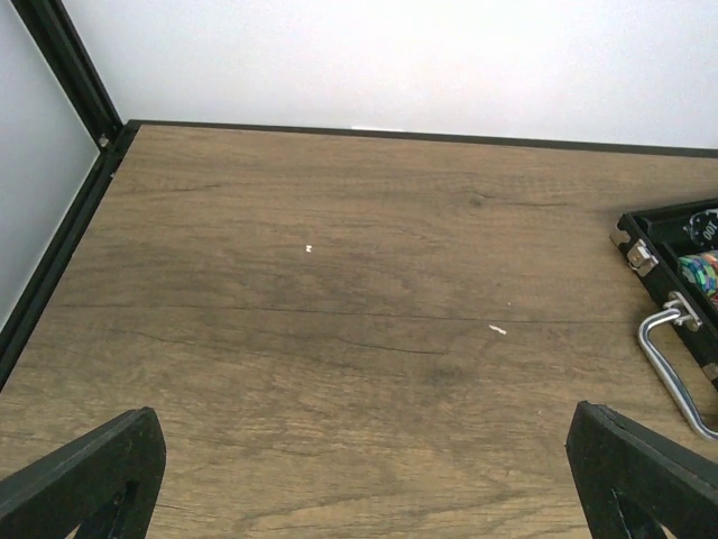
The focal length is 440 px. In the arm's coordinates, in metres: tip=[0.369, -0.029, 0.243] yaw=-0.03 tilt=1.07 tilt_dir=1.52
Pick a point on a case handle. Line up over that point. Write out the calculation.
Case handle: at (665, 374)
Where the gripper would land: (355, 538)
Offset right in the image ≈ 0.244 m
Offset up in the image ≈ 0.107 m
Image right, in the arm's axes = (cos(yaw), sin(yaw)) = (cos(-0.03), sin(-0.03)) = (1.000, -0.030)
Image up, in the arm's axes = (-sin(yaw), cos(yaw)) = (0.030, 1.000)
Move = offset right * image right + offset up * image up = 0.244 * (1.000, -0.030) + 0.107 * (0.030, 1.000) = (0.247, 0.100) m
New position = tip + move = (0.369, -0.029) + (0.247, 0.100) = (0.616, 0.071) m
Distance to move = sqrt(0.247^2 + 0.100^2) = 0.266 m
Lined up already (within 0.02 m)? 0.266 >= 0.02, so no
